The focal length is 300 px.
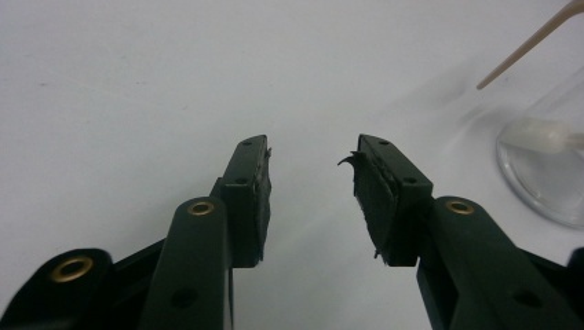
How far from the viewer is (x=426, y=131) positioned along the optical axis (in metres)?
0.20

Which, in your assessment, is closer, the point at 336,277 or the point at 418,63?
the point at 336,277

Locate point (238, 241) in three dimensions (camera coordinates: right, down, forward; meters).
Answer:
(-0.014, 0.020, 0.079)

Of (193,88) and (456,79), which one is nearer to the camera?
(193,88)

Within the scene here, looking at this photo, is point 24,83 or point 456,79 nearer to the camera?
point 24,83

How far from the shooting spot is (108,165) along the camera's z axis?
0.15 m

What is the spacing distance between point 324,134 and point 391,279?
0.288 feet

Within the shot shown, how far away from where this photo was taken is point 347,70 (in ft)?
0.69

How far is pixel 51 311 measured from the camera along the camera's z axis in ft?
0.16

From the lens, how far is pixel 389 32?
9.50 inches

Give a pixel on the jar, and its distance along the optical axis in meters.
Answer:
[544, 165], 0.192 meters

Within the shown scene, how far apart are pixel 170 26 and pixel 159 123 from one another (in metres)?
0.08

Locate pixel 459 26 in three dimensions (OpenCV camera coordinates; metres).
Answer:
(0.150, -0.123, 0.263)

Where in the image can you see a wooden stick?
(530, 41)

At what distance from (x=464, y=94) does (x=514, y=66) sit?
71 millimetres

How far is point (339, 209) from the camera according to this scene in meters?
0.16

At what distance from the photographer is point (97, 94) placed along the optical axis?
168 millimetres

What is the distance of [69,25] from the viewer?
0.626 ft

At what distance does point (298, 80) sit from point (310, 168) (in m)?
0.07
